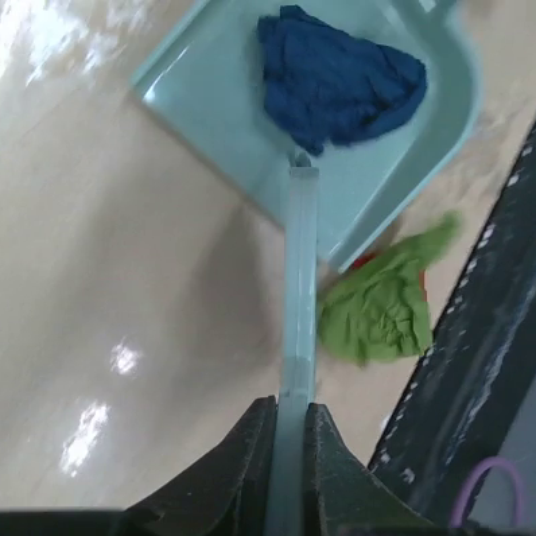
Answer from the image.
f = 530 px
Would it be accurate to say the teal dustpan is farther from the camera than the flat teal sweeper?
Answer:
Yes
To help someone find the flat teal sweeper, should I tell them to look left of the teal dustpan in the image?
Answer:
Yes
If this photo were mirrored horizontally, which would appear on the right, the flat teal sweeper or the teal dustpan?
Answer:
The flat teal sweeper
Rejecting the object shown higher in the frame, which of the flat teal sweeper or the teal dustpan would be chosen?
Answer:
The flat teal sweeper
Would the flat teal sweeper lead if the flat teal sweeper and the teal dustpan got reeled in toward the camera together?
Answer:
Yes
